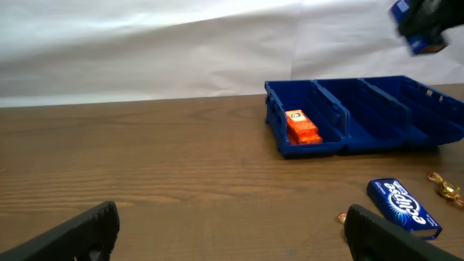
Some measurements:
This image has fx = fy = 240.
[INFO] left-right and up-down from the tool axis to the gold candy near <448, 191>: right 28.1cm and down 13.4cm
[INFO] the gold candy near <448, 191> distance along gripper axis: 18.8cm
